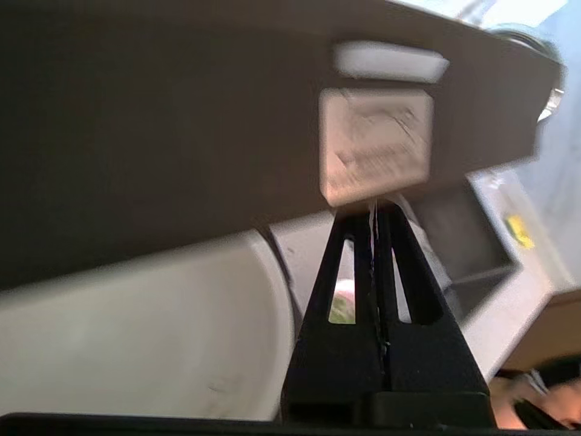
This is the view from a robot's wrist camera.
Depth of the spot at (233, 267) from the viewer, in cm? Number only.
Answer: 35.3
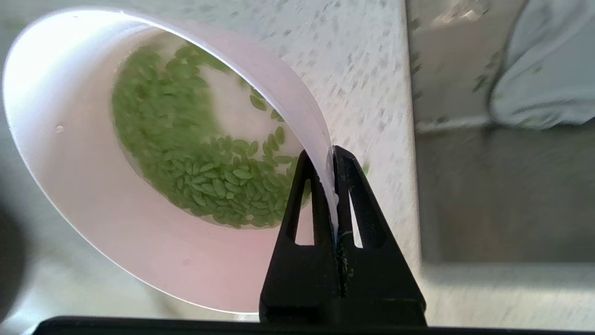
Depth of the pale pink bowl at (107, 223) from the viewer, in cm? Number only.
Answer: 16.2
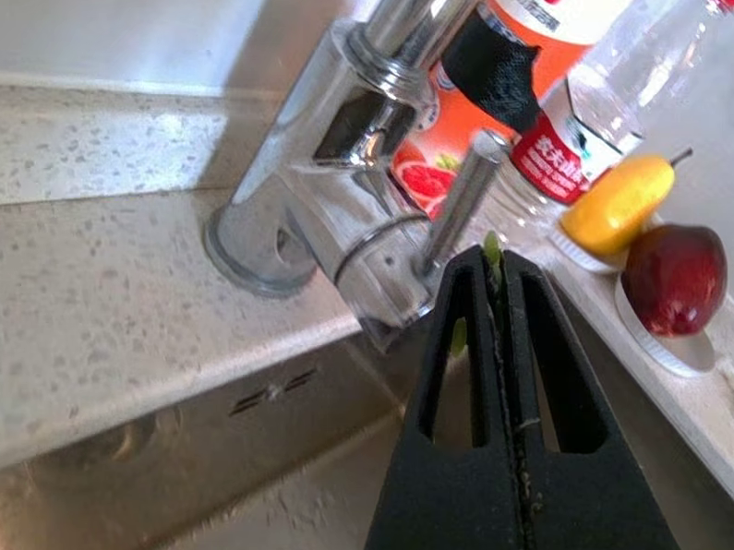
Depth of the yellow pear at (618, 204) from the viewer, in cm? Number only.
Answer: 45.9
